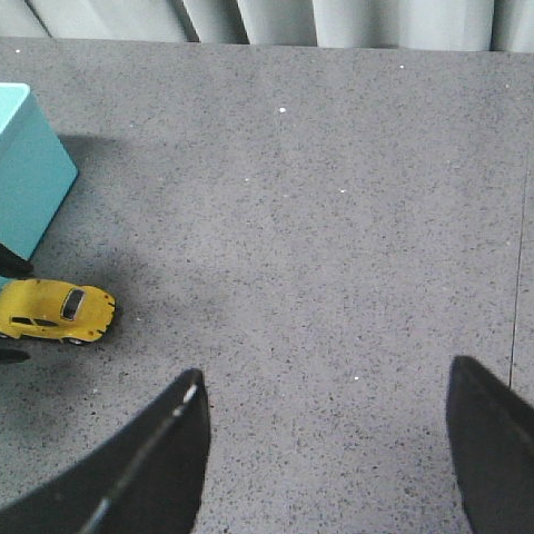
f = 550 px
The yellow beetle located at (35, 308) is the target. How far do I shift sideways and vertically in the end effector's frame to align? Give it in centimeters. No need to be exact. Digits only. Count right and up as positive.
[-23, -12]
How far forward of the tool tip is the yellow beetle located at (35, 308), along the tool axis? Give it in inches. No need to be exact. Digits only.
11
